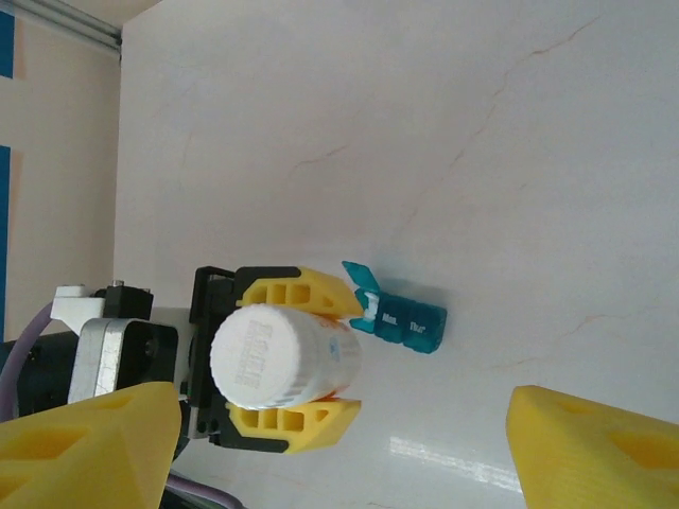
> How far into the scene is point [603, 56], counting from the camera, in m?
0.303 m
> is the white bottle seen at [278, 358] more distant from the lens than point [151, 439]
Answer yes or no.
Yes
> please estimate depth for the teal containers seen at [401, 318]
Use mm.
364 mm
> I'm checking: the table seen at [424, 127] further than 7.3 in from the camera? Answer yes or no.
Yes
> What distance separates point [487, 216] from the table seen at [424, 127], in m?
0.102 m
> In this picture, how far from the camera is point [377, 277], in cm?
40.5 cm
